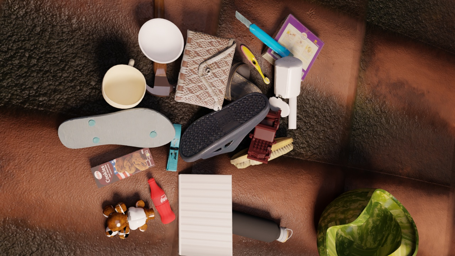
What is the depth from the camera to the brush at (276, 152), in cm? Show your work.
Edges: (230, 162), (293, 141)
Actual span parallel to the image plane ≈ 18.6 cm
Span in pixels = √((293 - 230)² + (162 - 141)²) = 66 px
Focal length ≈ 330 px
Depth = focal length · actual span / span in pixels = 330 · 18.6 / 66 = 93.0 cm
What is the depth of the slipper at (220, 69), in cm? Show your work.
Edges: (175, 92), (261, 92)
Actual span parallel to the image plane ≈ 22.9 cm
Span in pixels = 261 - 175 = 86 px
Depth = focal length · actual span / span in pixels = 330 · 22.9 / 86 = 87.9 cm
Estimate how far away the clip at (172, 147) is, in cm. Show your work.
Edges: (176, 123), (171, 171)
Actual span parallel to the image plane ≈ 11.9 cm
Span in pixels = √((176 - 171)² + (171 - 123)²) = 48 px
Depth = focal length · actual span / span in pixels = 330 · 11.9 / 48 = 81.8 cm
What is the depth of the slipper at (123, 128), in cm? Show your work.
Edges: (57, 130), (174, 128)
Actual span parallel to the image plane ≈ 28.1 cm
Span in pixels = √((174 - 57)² + (130 - 128)²) = 117 px
Depth = focal length · actual span / span in pixels = 330 · 28.1 / 117 = 79.3 cm
